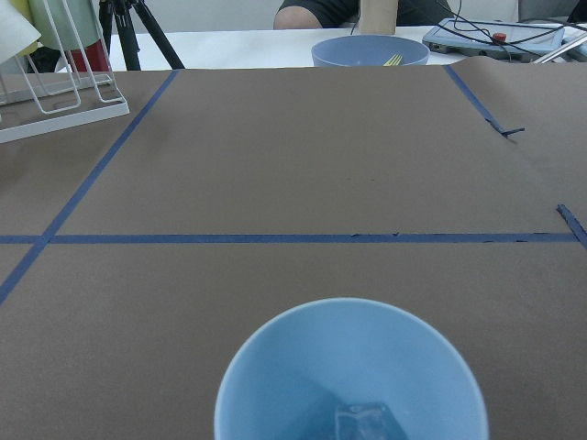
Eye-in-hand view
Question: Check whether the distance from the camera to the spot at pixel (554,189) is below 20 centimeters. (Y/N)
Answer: N

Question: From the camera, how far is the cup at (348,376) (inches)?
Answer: Depth: 6.8 inches.

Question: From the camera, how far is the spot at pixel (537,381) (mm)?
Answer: 221 millimeters, roughly.

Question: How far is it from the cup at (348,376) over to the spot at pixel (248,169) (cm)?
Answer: That's roughly 26.6 centimeters.

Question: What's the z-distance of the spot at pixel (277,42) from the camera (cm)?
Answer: I'd say 111.8 centimeters.

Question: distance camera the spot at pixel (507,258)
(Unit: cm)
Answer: I'd say 29.6 centimeters.

